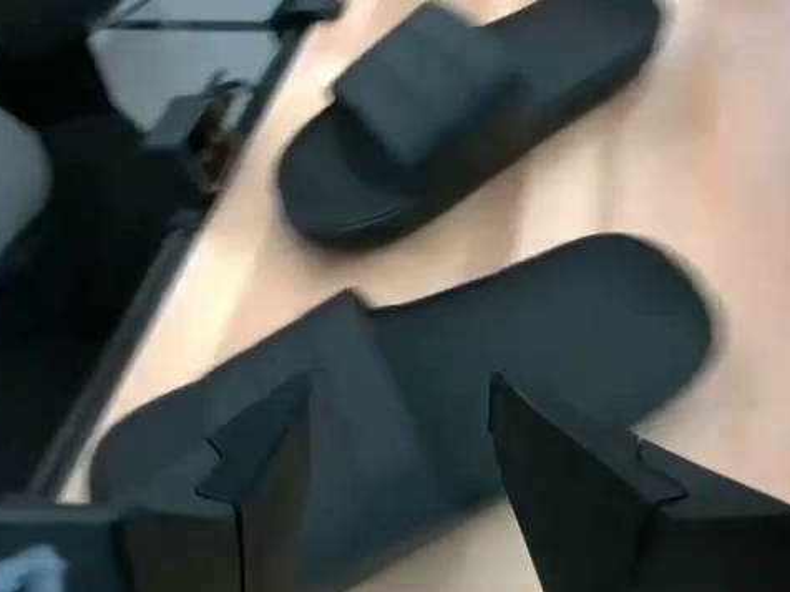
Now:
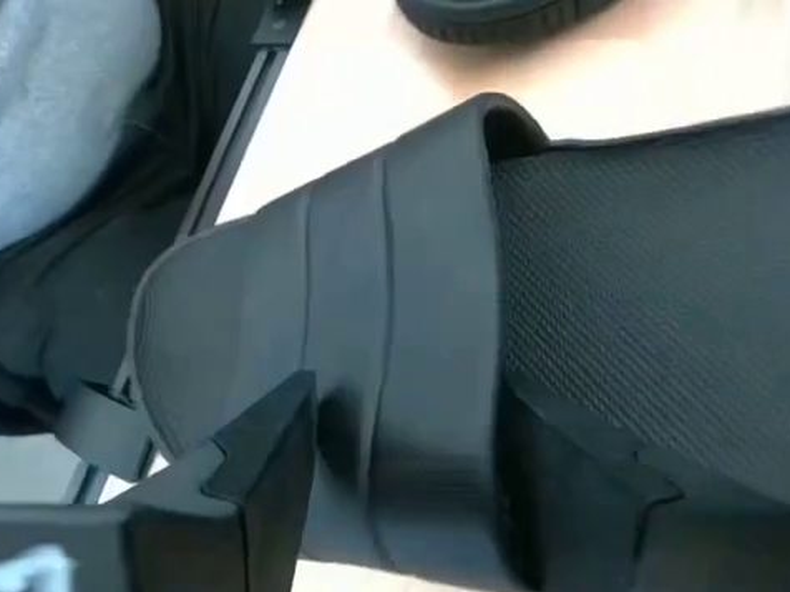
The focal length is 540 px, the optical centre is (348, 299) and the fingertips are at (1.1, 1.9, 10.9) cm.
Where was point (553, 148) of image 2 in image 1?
[378, 311]
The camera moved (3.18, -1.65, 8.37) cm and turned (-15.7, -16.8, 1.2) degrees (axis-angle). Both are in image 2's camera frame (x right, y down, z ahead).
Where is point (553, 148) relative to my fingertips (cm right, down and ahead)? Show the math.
Same point in image 1: (378, 311)
Lens distortion: small, but the shift is too small to rely on once the turn is undone
Depth ≈ 13.6 cm
Right of the camera = (x − centre x) × depth ÷ focal length = (553 − 348) × 13.6 ÷ 540 = 5.2 cm
Down from the camera = (y − centre y) × depth ÷ focal length = (148 − 299) × 13.6 ÷ 540 = -3.8 cm
From the fingertips = (right, down, depth) − fingertips = (5.2, -3.8, 13.6) − (1.1, 1.9, 10.9) = (4.1, -5.7, 2.7) cm
Would the fingertips close on that exact spot? no
